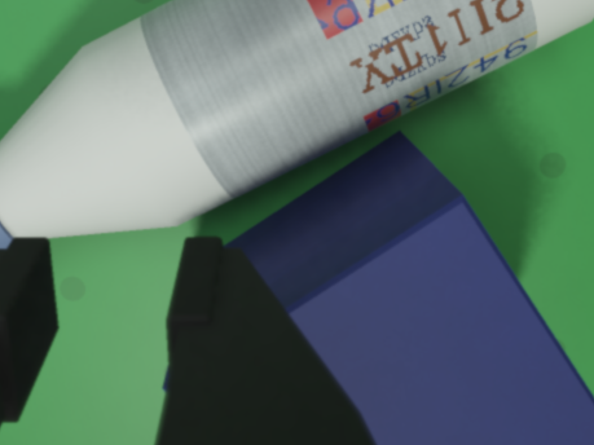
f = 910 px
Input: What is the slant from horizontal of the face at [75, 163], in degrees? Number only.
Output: 21
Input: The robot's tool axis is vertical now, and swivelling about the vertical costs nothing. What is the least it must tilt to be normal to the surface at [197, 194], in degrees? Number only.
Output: 46
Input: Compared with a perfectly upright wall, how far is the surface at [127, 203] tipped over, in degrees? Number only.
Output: 53
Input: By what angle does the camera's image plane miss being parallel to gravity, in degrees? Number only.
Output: 75
